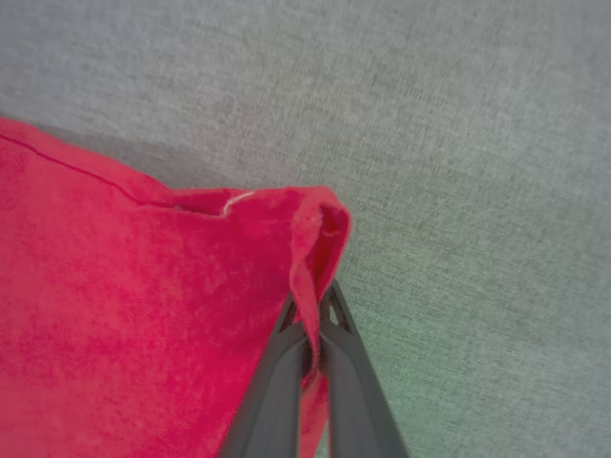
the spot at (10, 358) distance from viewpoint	0.11 metres
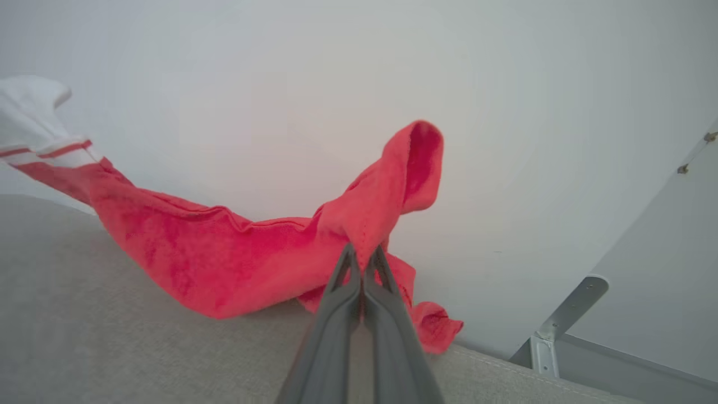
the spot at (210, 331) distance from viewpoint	0.23 metres
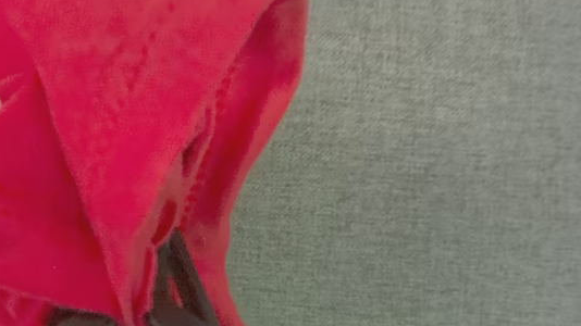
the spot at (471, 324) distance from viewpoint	0.15 metres
